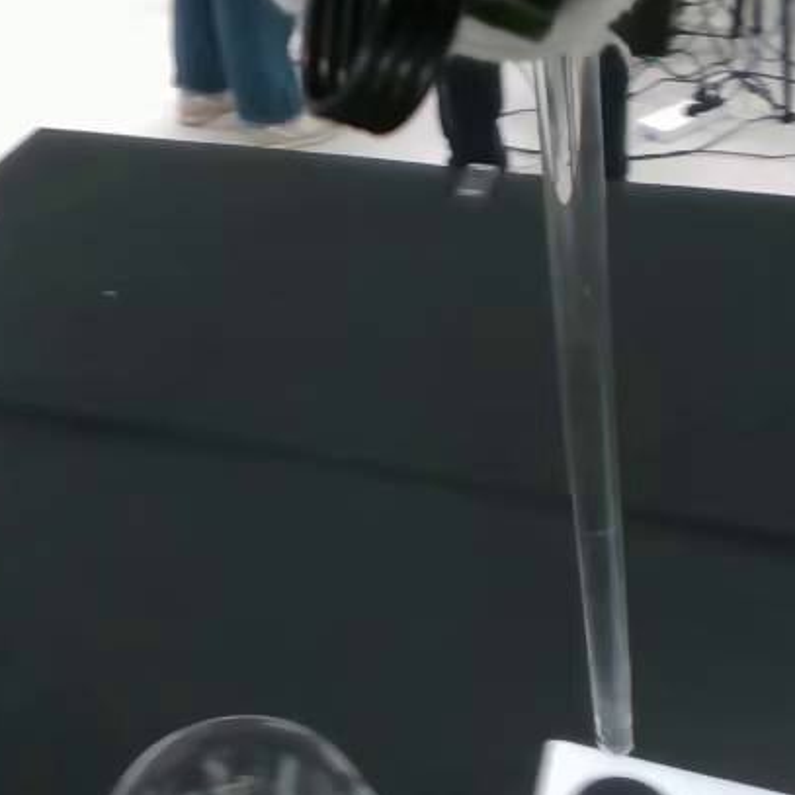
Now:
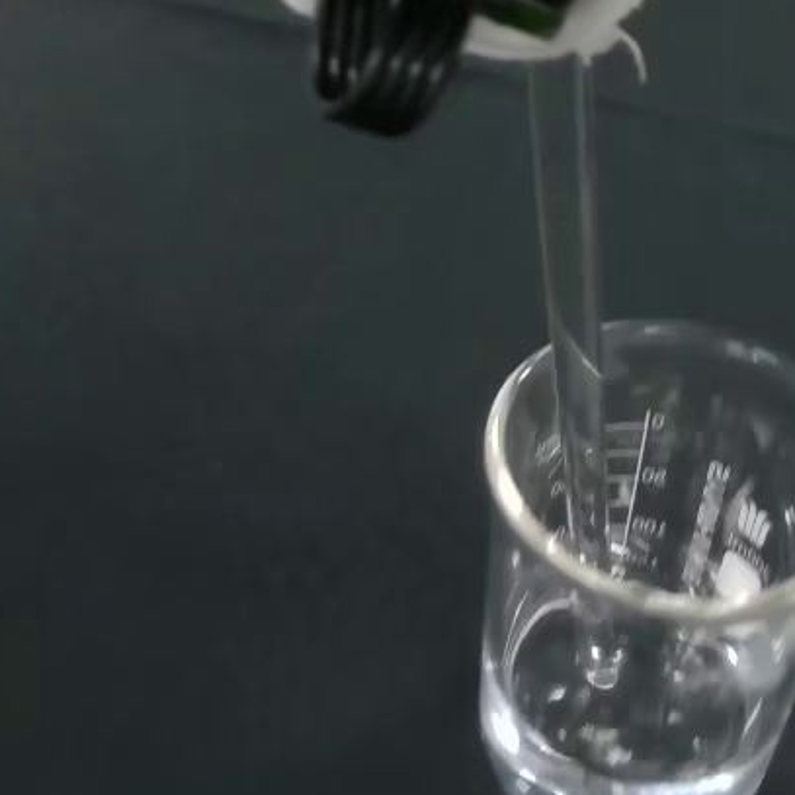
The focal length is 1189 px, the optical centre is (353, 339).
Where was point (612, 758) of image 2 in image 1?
out of view
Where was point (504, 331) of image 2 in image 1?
[174, 674]
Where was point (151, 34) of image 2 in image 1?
out of view
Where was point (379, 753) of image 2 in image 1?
out of view
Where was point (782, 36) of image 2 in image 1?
[391, 372]
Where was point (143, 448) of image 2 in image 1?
out of view
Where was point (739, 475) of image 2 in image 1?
out of view
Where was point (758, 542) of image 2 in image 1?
out of view
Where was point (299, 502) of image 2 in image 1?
out of view
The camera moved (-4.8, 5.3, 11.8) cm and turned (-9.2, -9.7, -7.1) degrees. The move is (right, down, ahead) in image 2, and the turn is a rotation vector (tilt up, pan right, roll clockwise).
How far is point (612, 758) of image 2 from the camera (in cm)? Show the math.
In image 1: out of view, so can't triangulate
Depth by eye ≈ 22.1 cm
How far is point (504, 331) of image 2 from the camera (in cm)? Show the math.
In image 1: (174, 674)
Lens distortion: small
With the camera's turn undone = (174, 674) rotated by (9.2, 9.7, 7.1) degrees = (352, 461)
Shift in x = 352 − 504 = -152 px
Pixels from centre = 352 − 353 = -1 px
Depth = (focal length × move right − pixels from centre × move ahead) / shift = (1189 × (-4.8) − (-1) × 11.8) / (-152) = (-5707.2 − (-11.8)) / (-152) = -5695.4 / (-152) = 37.5 cm
